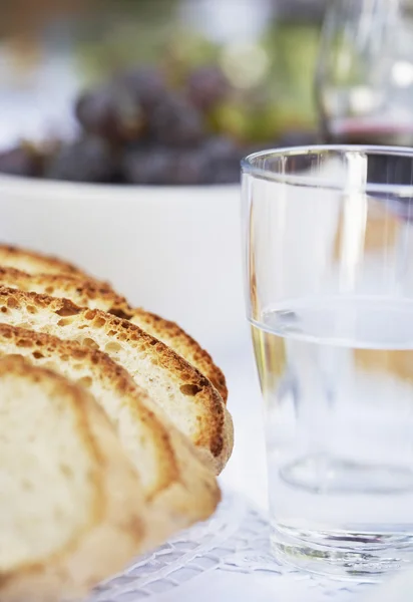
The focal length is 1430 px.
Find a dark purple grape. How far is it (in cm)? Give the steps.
Location: (83, 162)
Edges: (46, 166), (115, 159)
Size in the image = √((115 - 46)² + (166 - 159)²) = 69 px
True size ≈ 2.3 cm
Distance from the camera = focal length · true size / size in the image = 1430 · 2.3 / 69 = 47.7 cm
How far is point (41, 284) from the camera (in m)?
0.39
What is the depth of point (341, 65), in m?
0.51
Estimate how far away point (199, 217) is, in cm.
44.6
